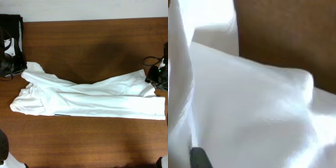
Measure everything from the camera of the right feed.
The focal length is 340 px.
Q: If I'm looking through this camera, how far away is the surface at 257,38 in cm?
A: 27.3 cm.
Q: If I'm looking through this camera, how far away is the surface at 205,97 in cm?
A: 24.4 cm.
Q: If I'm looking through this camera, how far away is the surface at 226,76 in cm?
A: 25.0 cm.
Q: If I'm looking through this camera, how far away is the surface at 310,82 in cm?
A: 28.2 cm.
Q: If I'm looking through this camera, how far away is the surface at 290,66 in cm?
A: 29.3 cm.
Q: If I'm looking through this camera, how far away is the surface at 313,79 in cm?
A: 30.5 cm.
